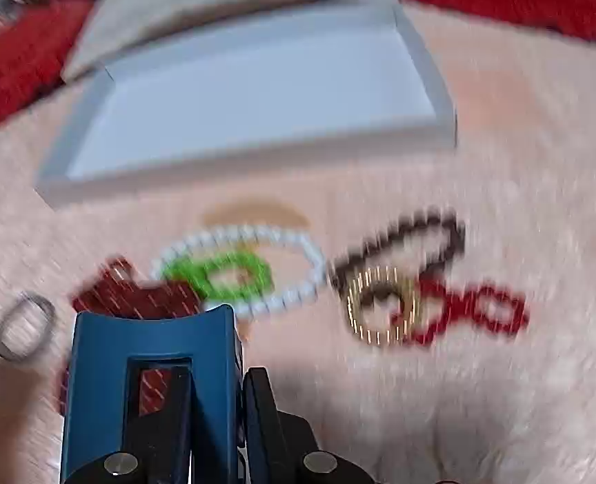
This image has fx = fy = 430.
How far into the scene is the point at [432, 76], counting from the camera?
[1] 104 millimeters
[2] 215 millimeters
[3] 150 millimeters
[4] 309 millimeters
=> 4
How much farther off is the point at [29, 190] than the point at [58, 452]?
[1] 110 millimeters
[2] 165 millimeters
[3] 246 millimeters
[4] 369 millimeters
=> 2
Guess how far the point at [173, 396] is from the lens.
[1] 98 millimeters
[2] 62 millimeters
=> 1
